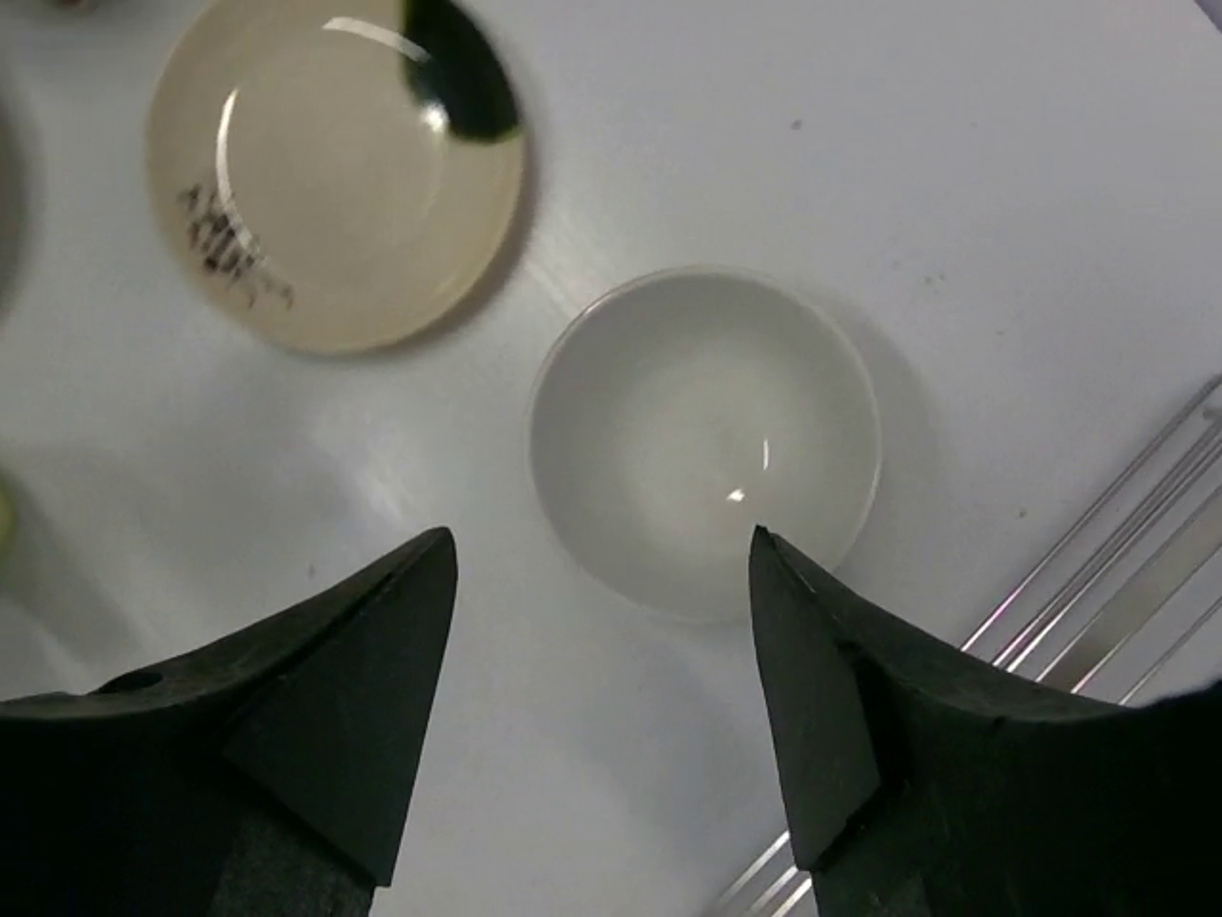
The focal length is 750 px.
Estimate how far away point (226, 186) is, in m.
0.306
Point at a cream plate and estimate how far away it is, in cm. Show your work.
Position in the image: (337, 151)
Edge pixels: (147, 176), (522, 176)
Size in the image = 522 - 147 = 375 px
True size ~ 15.2 cm
Distance = focal length * true size / size in the image = 750 * 15.2 / 375 = 30.4 cm
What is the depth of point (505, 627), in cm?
31.2
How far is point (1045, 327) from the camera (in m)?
0.295
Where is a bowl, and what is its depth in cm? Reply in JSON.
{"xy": [707, 411], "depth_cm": 30.3}
